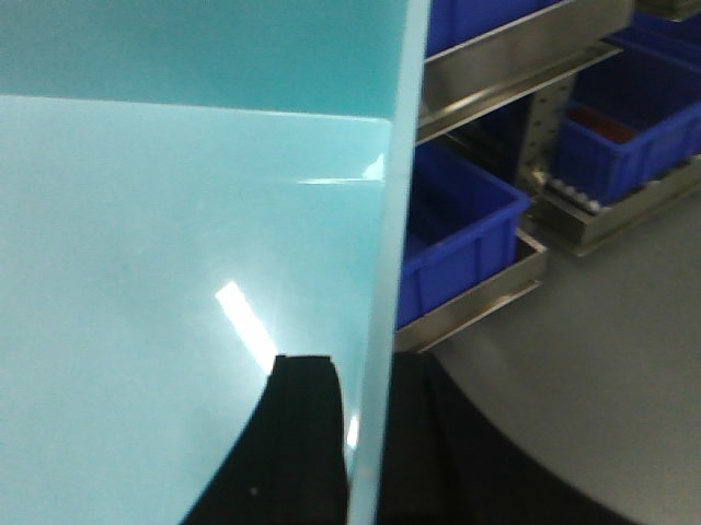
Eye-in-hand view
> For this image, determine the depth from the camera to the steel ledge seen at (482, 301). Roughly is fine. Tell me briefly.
That's 46in.
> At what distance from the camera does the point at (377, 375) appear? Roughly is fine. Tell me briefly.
4in.
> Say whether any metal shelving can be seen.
Yes, there is metal shelving.
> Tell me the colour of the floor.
The floor is grey.
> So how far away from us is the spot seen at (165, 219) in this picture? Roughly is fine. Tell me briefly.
It's roughly 8in from the lens.
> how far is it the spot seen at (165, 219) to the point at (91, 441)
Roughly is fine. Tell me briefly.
3in
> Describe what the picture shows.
A large, shiny light-teal object fills the left side in front of dark gripper fingers, with blue bins on metal shelves and a bare floor behind it.
